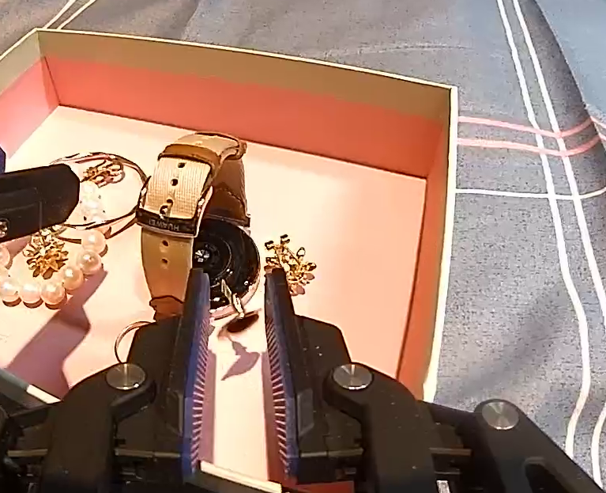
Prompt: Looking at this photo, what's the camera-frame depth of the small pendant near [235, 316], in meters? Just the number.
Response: 0.168

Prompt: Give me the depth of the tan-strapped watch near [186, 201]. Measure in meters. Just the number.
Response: 0.129

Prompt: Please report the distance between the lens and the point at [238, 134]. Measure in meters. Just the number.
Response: 0.216

